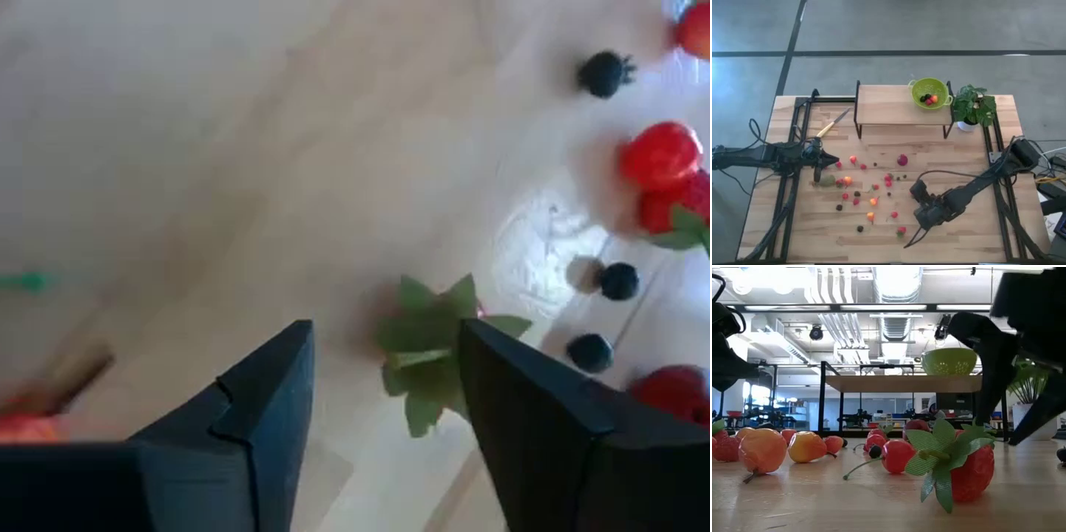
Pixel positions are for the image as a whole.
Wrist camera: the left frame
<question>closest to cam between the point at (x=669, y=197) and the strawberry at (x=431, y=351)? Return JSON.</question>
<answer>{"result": "strawberry at (x=431, y=351)"}</answer>
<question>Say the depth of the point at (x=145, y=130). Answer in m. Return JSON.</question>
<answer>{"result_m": 0.097}</answer>
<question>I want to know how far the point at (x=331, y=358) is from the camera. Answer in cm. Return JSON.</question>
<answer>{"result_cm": 13.2}</answer>
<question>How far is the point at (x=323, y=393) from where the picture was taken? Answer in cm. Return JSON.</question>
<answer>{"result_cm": 13.3}</answer>
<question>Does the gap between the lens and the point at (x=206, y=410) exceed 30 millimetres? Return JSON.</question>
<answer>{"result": true}</answer>
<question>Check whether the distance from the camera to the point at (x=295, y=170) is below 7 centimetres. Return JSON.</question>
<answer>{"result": false}</answer>
